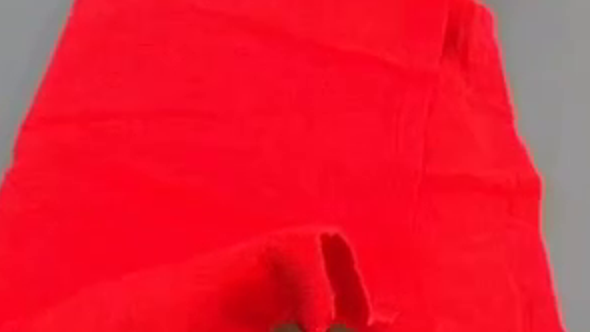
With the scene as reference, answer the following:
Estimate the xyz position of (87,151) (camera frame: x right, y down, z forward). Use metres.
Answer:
(-0.092, -0.007, 0.287)

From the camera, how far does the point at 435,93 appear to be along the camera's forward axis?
34.4cm

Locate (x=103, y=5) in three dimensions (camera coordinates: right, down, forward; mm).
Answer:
(-97, -81, 338)

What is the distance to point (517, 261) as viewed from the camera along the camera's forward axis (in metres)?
0.304

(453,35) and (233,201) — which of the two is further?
(453,35)

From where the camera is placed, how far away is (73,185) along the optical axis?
276mm

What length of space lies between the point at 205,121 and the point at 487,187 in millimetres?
138

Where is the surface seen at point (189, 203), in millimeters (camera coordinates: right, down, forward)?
(-46, 16, 280)

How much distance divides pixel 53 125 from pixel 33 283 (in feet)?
0.257

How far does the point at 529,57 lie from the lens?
393 mm

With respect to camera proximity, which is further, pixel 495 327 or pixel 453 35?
pixel 453 35

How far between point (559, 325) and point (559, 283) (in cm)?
2.4

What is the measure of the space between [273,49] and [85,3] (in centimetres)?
9.8

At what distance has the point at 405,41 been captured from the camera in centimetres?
35.4

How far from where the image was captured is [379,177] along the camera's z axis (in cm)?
30.6

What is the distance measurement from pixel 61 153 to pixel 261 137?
3.53 inches

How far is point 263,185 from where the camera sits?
0.293m

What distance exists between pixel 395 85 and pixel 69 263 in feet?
0.588

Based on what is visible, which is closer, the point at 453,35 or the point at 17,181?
the point at 17,181

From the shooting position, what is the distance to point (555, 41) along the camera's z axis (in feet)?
1.328

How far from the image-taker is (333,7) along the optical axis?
35.7 cm
